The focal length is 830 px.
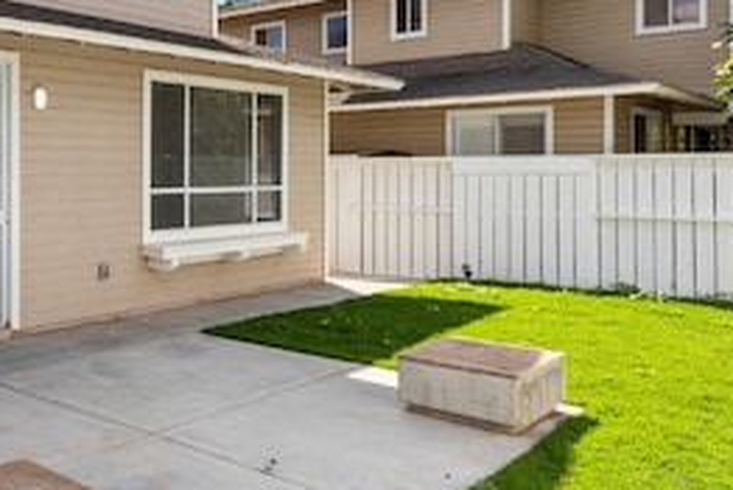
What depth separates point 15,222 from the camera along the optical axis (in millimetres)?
7175

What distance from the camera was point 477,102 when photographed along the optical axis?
1503 centimetres

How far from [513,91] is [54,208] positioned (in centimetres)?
916

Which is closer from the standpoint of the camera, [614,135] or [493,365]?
[493,365]

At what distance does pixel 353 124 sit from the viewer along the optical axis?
17015 mm

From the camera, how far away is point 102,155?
8060 millimetres

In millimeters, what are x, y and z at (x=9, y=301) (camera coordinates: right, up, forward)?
(-3306, -540, 7255)

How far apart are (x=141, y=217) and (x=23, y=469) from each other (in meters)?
5.58

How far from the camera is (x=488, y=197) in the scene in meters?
12.1

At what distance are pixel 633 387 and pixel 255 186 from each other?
524cm

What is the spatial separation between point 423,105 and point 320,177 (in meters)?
4.35

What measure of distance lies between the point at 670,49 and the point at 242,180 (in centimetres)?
1015

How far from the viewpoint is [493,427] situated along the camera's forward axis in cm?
557

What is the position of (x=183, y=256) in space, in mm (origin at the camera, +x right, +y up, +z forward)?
(-2008, -122, 8864)

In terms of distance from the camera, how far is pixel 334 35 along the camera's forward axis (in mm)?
19677

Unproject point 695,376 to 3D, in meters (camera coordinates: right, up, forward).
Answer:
(2.36, -0.95, 7.11)

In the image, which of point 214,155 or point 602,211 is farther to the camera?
point 602,211

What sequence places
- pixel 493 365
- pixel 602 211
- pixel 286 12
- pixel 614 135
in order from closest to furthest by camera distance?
pixel 493 365
pixel 602 211
pixel 614 135
pixel 286 12

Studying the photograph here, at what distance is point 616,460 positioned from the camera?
5.12m

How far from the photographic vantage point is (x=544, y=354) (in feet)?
20.1

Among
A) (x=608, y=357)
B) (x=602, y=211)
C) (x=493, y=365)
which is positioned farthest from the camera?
(x=602, y=211)

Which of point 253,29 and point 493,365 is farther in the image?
point 253,29

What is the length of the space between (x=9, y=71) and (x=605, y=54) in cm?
1321
